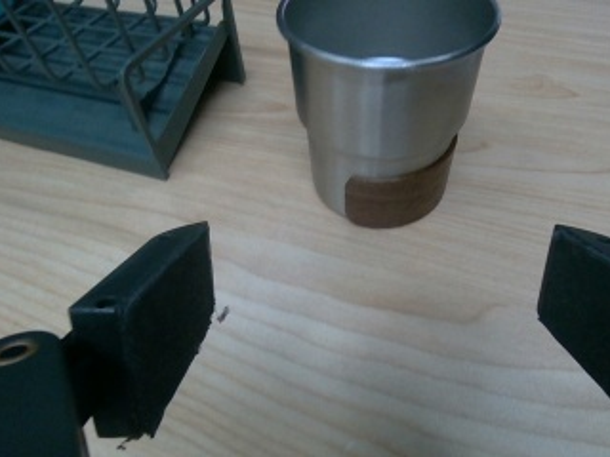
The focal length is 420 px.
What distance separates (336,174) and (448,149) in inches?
1.89

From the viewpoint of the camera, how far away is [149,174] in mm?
221

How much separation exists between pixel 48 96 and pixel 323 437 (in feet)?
0.760

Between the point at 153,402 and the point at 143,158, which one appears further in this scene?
the point at 143,158

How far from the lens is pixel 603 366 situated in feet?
0.235

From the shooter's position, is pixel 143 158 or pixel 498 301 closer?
pixel 498 301

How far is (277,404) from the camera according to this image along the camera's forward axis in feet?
0.476

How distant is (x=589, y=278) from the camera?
7.4 cm

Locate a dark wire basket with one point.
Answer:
[75, 86]

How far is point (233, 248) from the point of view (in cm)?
18.9

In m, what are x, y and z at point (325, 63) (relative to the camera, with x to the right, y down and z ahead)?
(0.006, -0.051, 0.127)

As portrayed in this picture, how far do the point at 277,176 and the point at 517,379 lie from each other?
141 millimetres

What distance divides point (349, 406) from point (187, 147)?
0.536 ft

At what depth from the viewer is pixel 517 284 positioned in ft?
0.535

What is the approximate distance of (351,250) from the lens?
0.597 ft

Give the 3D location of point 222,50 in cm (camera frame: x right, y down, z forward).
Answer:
(-5.0, -10.8, 25.4)

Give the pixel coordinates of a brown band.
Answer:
(397, 198)

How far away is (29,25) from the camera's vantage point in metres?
0.257

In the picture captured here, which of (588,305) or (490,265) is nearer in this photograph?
(588,305)
